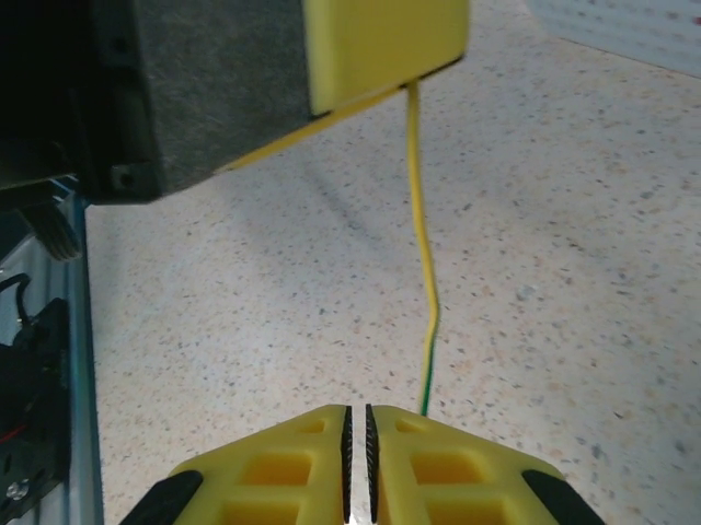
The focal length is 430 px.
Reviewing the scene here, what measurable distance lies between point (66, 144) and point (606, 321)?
0.197 m

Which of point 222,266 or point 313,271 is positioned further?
point 222,266

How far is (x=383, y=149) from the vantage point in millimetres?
303

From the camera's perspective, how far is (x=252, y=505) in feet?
0.194

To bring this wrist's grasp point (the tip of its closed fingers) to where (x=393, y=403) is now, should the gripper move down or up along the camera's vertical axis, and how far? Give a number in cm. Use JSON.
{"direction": "down", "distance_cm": 3.2}

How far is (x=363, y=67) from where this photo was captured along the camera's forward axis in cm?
7.4

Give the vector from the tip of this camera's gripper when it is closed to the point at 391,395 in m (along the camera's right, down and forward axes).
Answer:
(0.018, 0.029, 0.119)

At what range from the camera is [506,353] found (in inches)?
7.66

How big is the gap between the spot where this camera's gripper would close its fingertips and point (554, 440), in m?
0.115

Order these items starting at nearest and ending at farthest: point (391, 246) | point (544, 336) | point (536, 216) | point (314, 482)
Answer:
1. point (314, 482)
2. point (544, 336)
3. point (536, 216)
4. point (391, 246)

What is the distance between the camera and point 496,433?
0.592 ft

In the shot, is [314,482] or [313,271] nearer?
[314,482]

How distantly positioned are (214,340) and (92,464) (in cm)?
12.4

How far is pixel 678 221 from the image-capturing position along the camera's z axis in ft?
0.606

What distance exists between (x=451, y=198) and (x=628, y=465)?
0.509 feet

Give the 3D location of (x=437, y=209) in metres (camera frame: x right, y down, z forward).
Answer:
(0.051, -0.034, 0.254)

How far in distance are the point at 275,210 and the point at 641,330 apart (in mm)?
249

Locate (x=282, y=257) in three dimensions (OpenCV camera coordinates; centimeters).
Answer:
(-4.9, -0.7, 30.3)

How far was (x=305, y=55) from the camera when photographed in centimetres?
7.2

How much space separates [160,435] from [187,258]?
0.475 ft

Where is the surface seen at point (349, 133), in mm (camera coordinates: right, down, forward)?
(-2, -103, 332)

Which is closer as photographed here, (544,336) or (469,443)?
(469,443)

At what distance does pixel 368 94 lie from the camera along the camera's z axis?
0.255ft

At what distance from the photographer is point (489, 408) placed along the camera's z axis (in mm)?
187

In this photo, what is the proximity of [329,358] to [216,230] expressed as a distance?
0.175 meters

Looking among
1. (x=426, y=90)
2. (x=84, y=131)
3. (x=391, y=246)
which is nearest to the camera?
(x=84, y=131)

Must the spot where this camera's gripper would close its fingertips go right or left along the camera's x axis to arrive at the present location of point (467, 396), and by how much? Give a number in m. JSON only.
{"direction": "right", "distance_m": 0.051}
